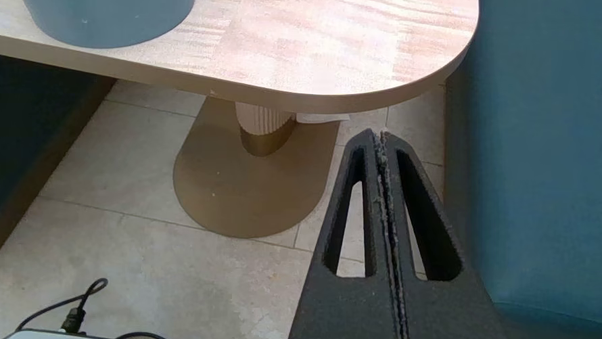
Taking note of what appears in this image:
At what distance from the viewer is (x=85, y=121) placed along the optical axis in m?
1.179

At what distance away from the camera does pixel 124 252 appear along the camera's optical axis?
39.82 inches

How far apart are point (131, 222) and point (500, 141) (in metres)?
0.821

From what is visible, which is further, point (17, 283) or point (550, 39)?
point (17, 283)

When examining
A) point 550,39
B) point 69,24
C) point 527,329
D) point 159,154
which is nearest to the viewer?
point 69,24

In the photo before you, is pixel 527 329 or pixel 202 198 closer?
pixel 527 329

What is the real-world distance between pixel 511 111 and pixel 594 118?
143 mm

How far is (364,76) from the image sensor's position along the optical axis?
0.323m

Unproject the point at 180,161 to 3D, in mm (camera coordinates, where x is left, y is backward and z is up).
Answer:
(305, -1145, 21)

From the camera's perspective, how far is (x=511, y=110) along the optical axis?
71.6cm

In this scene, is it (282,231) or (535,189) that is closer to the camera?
(535,189)

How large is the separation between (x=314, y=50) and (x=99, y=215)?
35.17 inches

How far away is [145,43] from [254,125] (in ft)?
2.359

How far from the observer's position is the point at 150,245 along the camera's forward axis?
1.020 metres

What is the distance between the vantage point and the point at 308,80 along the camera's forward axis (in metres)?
0.317

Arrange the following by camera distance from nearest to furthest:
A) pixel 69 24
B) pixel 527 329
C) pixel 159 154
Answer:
pixel 69 24 → pixel 527 329 → pixel 159 154

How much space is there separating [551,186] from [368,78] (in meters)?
0.458

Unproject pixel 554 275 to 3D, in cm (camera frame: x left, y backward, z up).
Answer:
(-33.6, -55.2, -14.1)

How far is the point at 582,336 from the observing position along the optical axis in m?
0.554

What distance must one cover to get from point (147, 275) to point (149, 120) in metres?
0.443

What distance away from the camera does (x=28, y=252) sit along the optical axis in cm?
101.8

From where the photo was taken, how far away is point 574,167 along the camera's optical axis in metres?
0.647

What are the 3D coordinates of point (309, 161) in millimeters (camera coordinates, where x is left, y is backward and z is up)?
(-24, -1142, 22)
